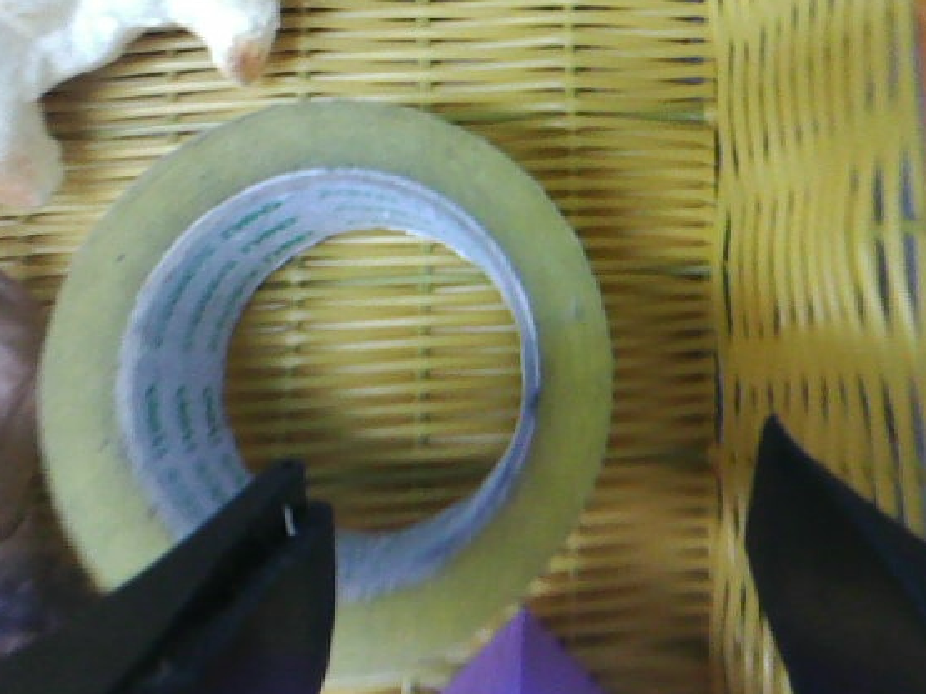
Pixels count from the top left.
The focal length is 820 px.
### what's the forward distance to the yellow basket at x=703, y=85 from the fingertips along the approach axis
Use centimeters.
13 cm from the fingertips.

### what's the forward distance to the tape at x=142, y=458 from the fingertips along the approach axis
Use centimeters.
4 cm from the fingertips.

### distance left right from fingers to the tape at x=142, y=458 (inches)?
Something like 3 in left.

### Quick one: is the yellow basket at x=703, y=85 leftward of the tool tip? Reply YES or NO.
NO.

